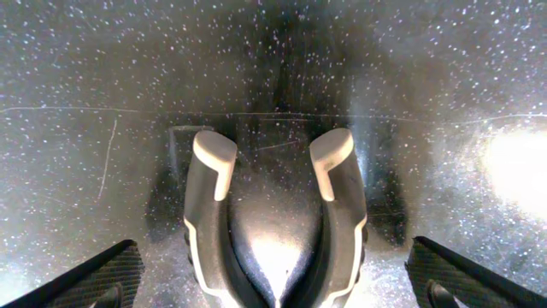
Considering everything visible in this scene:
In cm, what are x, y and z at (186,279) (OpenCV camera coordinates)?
(-3.3, 5.0, 11.1)

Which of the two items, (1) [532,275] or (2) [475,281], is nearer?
(2) [475,281]

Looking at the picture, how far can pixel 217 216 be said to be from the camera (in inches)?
3.21

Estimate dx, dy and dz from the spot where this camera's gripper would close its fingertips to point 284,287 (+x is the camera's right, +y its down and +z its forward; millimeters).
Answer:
(6, 18, 14)

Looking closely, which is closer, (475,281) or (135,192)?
(475,281)

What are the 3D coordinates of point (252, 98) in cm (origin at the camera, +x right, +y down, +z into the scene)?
(-0.5, -1.7, 8.4)

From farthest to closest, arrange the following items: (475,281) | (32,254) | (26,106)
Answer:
(32,254)
(26,106)
(475,281)

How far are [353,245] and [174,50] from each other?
0.256 ft

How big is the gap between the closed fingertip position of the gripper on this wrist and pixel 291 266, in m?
0.016

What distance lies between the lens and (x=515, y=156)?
3.51 inches

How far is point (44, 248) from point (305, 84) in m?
0.116

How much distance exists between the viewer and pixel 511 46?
3.07 inches

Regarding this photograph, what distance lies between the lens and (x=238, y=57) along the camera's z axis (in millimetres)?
80

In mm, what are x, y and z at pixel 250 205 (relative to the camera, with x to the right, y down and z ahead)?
(-6, 18, 98)

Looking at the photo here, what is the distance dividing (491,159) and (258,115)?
7.7 centimetres

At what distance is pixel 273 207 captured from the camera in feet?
0.321

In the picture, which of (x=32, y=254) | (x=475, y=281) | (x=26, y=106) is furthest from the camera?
(x=32, y=254)

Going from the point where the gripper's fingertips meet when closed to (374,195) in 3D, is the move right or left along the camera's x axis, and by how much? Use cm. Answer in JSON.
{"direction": "right", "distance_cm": 3.7}

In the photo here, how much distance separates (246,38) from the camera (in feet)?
0.257

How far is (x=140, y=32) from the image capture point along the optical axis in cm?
7.8

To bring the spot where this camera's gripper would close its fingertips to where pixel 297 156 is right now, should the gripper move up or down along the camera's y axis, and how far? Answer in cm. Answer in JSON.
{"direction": "up", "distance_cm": 3.5}

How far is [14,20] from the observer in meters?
0.078

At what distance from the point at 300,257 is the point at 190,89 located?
0.236ft

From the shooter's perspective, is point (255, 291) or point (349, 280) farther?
point (255, 291)

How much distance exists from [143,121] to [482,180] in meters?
0.114

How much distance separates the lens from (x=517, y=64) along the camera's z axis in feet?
0.261

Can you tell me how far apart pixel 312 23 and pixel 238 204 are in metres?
0.062
